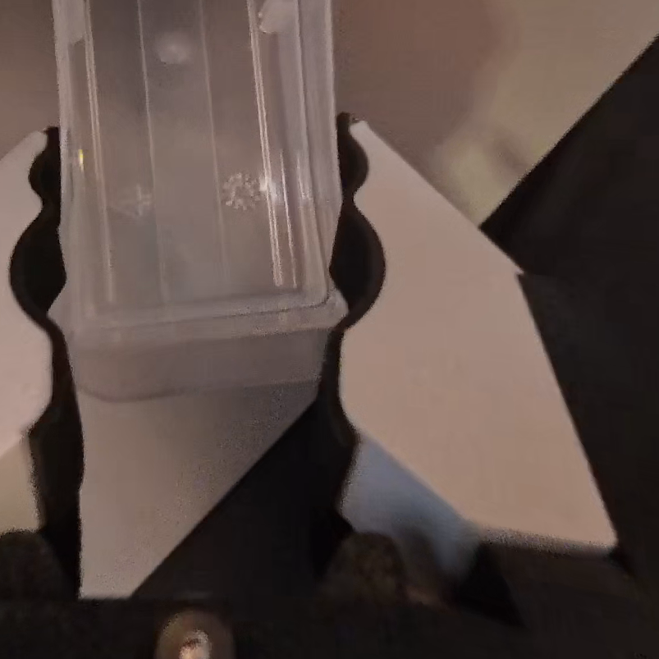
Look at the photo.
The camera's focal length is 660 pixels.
1. is the camera less than 20 centimeters away from point (234, 260)
Return JSON.
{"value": true}
2. Point (144, 362) vs point (427, 542): is the first one nearer the camera? Return JSON.
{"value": false}
3. Tell me how far into the scene point (572, 322) sits, measured from the camera. Answer in centimetres. Return JSON.
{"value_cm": 9.2}
4. Roughly how far is point (484, 491) from point (536, 389) in the actual scene (centimetres)? Return JSON.
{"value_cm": 1.6}
